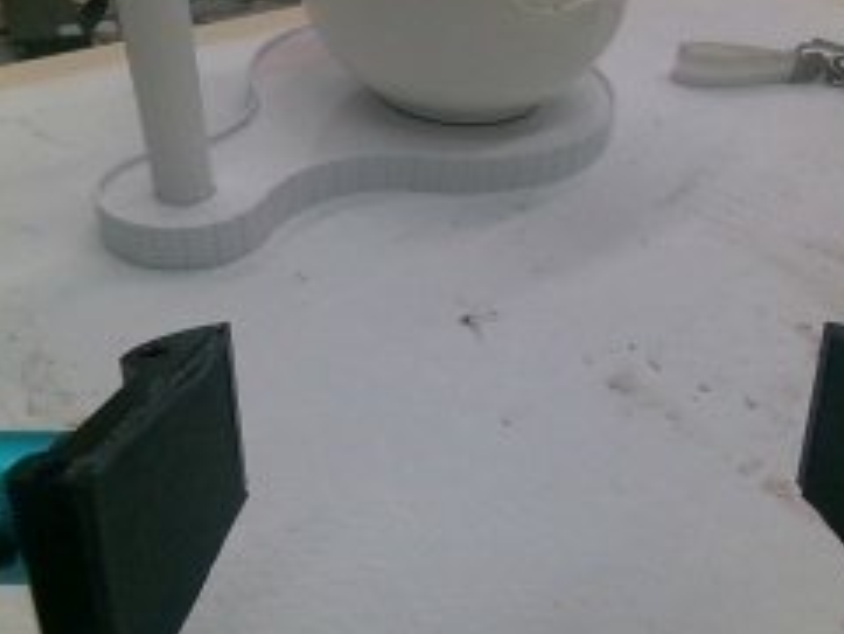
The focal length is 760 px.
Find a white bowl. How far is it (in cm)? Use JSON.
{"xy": [464, 22], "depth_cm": 26.5}
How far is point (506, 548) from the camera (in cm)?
18.1
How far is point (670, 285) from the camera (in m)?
0.269
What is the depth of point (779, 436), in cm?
21.7
